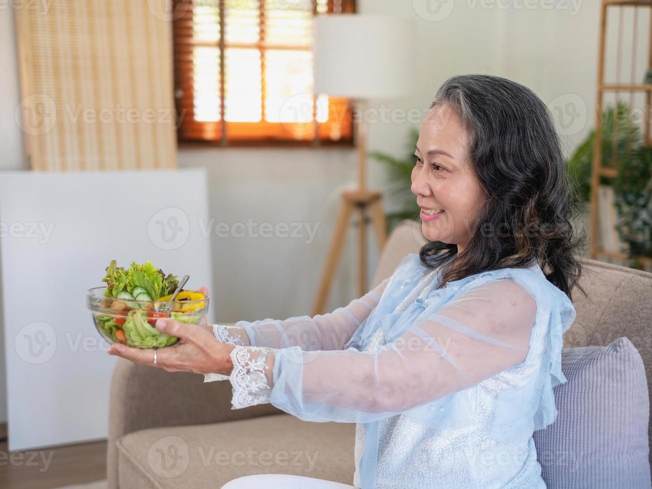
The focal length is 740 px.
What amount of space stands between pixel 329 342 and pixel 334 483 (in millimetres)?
290

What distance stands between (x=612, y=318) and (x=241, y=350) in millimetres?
824

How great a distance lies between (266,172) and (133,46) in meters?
0.94

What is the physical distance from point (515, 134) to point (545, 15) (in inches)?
107

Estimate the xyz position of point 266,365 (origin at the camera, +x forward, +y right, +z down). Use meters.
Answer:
(1.13, -0.09, 0.18)

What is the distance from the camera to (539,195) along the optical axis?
1300 mm

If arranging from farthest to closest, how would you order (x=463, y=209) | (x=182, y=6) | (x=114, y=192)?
(x=182, y=6), (x=114, y=192), (x=463, y=209)

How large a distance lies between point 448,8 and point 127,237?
2093 mm

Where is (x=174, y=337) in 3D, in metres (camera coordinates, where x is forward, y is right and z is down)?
(1.17, -0.24, 0.15)

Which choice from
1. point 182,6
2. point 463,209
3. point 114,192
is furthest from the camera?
point 182,6

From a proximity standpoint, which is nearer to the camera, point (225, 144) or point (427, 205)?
point (427, 205)

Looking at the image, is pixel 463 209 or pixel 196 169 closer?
pixel 463 209

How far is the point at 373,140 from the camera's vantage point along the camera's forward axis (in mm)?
3859

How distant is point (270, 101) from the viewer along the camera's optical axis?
362cm

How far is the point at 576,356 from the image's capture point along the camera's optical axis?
140 centimetres

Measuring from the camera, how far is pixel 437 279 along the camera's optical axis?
55.7 inches

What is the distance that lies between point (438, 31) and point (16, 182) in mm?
2240

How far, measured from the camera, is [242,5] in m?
3.49

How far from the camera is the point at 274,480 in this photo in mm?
1478

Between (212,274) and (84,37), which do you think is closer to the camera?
(84,37)

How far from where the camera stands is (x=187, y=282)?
9.72 feet

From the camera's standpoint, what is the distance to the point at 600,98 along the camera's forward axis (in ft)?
9.95

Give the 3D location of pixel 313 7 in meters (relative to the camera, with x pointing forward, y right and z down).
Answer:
(3.62, -0.06, -1.16)
